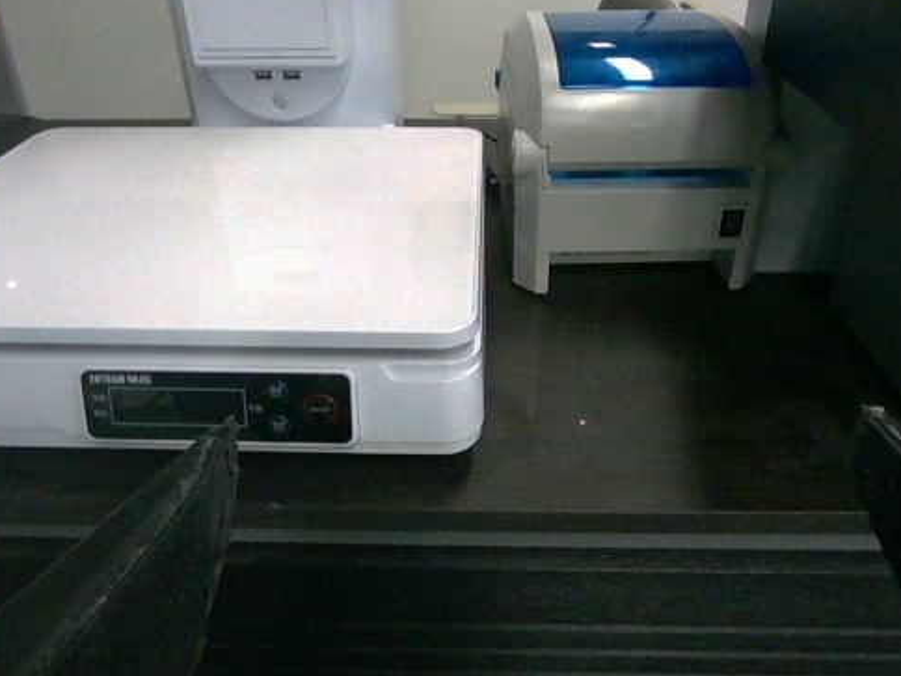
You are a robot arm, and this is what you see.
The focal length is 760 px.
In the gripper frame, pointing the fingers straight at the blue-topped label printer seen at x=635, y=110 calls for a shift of 92 mm to the right and 78 mm down.
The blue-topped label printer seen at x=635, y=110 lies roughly 411 mm from the fingertips.
